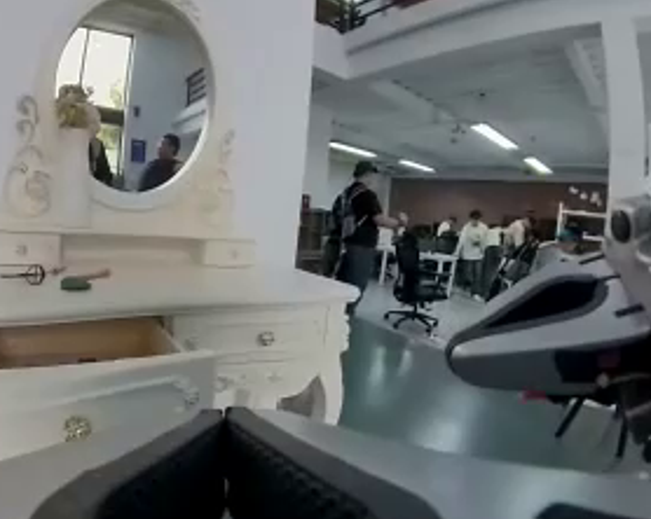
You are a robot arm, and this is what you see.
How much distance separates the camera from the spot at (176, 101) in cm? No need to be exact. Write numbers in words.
Ninety-three centimetres

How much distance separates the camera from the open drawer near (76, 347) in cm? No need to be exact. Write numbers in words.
Fifty-five centimetres

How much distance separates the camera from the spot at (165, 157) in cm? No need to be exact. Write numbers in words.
Ninety-three centimetres

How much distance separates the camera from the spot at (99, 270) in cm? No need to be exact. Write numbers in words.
Sixty-nine centimetres

